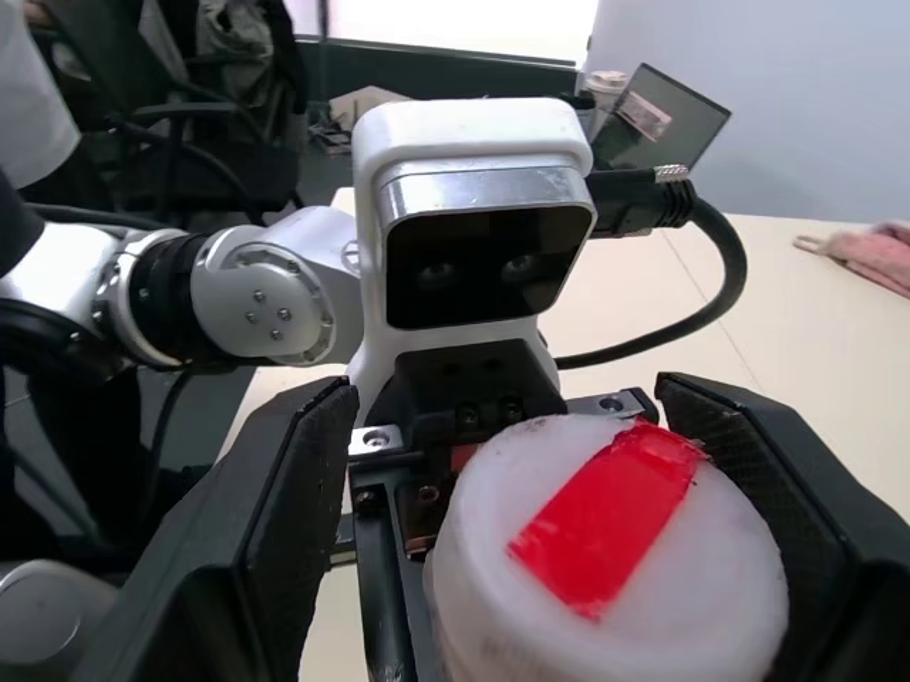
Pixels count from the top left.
Longest side of the red strip at [592, 533] — how long?
roughly 3 cm
What depth does the camera see the red strip at [592, 533] at?
roughly 7 cm
